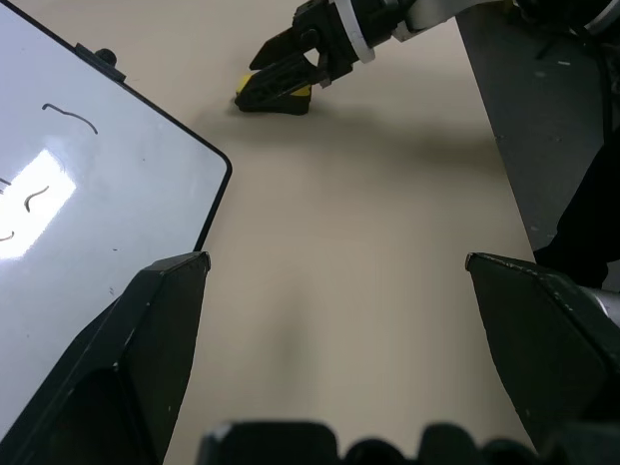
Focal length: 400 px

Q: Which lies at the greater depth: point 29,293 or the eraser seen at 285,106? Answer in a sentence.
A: Of the pair point 29,293 and the eraser seen at 285,106, the one farther out is the eraser seen at 285,106.
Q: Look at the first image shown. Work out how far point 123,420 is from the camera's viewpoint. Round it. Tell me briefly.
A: Point 123,420 has a depth from the camera of 6 cm.
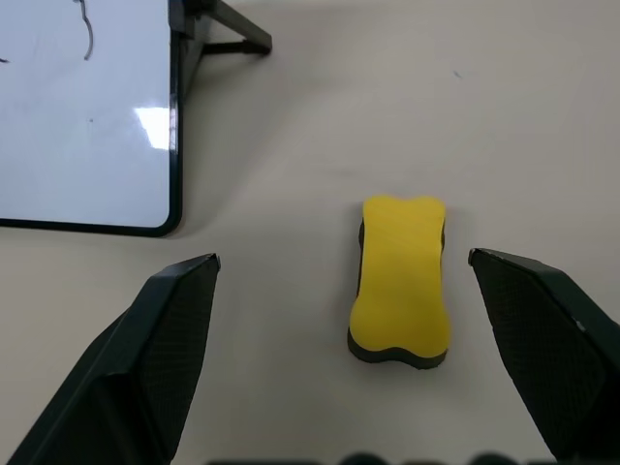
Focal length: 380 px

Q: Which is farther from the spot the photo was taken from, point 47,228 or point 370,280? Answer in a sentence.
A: Comparing how far point 47,228 and point 370,280 are from the camera, the farther is point 47,228.
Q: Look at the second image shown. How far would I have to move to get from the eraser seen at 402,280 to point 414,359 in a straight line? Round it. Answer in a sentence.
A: In the real scene, the eraser seen at 402,280 and point 414,359 are separated by 3 cm, point to point.
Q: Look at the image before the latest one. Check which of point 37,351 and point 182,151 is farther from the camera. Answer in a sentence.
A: Between point 37,351 and point 182,151, the more distant from the lens is point 182,151.
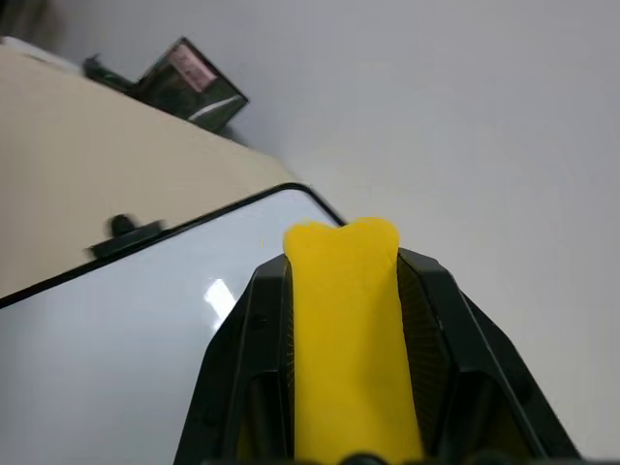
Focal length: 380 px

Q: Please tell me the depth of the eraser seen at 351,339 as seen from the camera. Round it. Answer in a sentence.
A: The z-distance from the camera to the eraser seen at 351,339 is 8 cm.
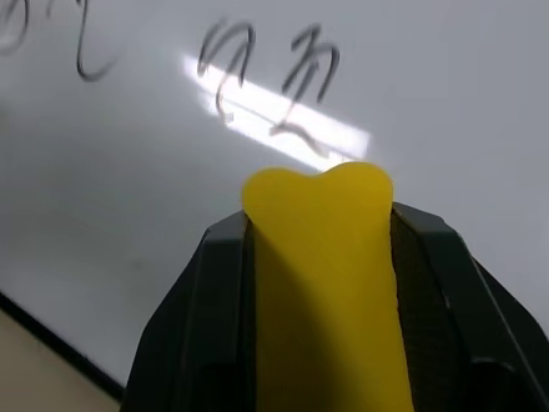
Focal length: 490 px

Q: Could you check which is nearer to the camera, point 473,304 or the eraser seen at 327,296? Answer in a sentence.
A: Between point 473,304 and the eraser seen at 327,296, the one that comes first in depth is point 473,304.
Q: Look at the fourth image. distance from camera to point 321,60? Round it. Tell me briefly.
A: Point 321,60 sits 14 cm from the camera.
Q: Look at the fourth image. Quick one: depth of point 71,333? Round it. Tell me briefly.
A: The depth at point 71,333 is 15 cm.
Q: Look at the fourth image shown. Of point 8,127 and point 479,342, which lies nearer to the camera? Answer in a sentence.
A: The nearer to the camera, of point 8,127 and point 479,342, is point 479,342.
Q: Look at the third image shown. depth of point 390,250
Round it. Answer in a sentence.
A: Judging by eye, point 390,250 is 10 cm from the camera.
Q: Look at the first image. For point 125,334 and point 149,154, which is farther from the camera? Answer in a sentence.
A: Between point 149,154 and point 125,334, the one that lies farther from the camera is point 149,154.
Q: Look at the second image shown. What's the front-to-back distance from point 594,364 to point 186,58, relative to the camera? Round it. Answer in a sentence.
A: Compared with point 594,364, point 186,58 is farther from the lens by 12 cm.
